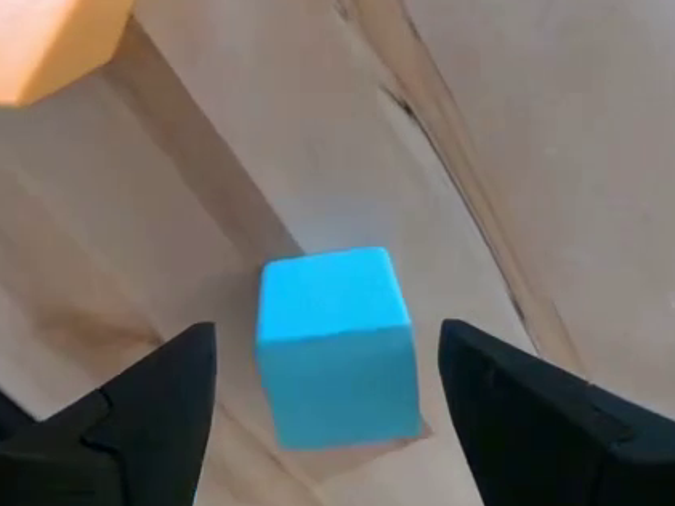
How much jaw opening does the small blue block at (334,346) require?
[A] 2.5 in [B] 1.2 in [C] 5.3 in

B

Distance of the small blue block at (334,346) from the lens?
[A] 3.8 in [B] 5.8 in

A

